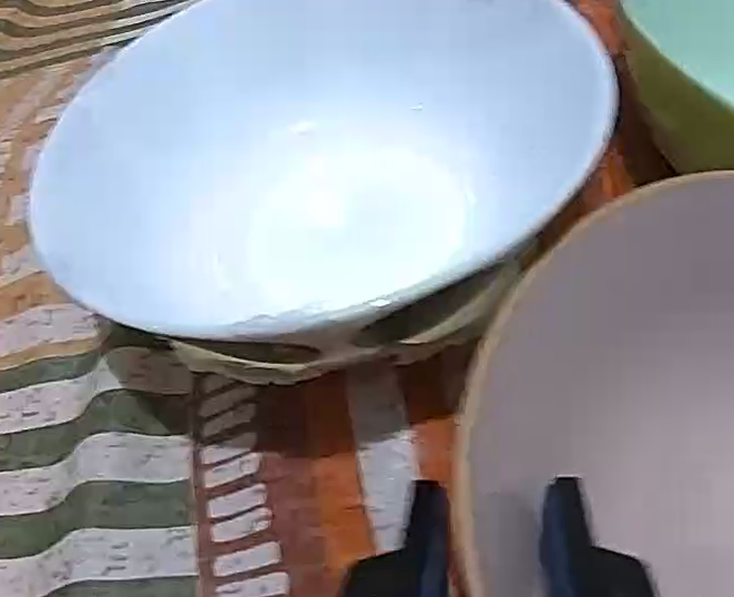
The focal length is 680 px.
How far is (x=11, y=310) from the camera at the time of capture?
0.191 meters

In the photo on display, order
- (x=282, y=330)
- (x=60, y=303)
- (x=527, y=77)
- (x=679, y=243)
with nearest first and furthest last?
(x=282, y=330) < (x=679, y=243) < (x=527, y=77) < (x=60, y=303)

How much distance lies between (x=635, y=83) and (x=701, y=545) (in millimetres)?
131

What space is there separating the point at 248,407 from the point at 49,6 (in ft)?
1.056

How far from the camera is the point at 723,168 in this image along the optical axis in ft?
0.524

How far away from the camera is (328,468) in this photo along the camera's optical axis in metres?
0.146

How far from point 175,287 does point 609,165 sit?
0.131m

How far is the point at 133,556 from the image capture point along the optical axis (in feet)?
0.457

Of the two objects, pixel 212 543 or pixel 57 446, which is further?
pixel 57 446

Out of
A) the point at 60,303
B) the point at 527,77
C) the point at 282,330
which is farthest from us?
the point at 60,303

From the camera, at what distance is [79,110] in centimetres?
17.1

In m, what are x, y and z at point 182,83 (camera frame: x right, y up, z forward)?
(-0.056, 0.062, 0.189)

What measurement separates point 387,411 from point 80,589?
84 mm

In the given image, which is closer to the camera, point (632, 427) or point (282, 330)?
point (282, 330)

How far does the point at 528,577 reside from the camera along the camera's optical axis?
0.337ft

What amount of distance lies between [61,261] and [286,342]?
54 millimetres

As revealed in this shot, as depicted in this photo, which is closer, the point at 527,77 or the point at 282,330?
the point at 282,330

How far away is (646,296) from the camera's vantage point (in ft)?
0.455

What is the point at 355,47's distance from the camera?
0.197 m

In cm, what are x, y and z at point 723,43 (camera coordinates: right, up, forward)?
(12.9, 9.9, 21.8)

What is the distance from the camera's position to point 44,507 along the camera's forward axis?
158 mm

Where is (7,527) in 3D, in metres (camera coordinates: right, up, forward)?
(-0.099, -0.058, 0.156)

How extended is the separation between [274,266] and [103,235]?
0.048 m
